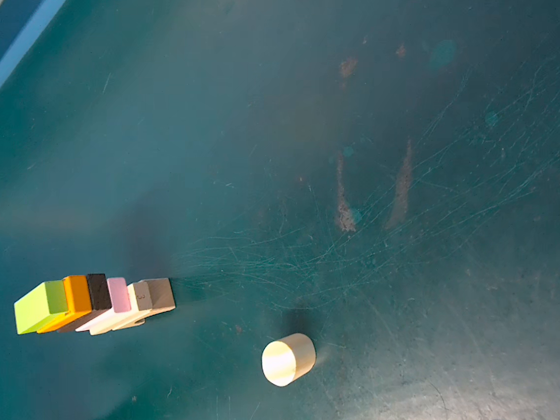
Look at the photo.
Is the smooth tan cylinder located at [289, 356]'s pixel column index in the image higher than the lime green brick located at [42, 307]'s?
yes
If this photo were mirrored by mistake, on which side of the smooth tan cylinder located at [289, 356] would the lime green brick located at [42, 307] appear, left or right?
right
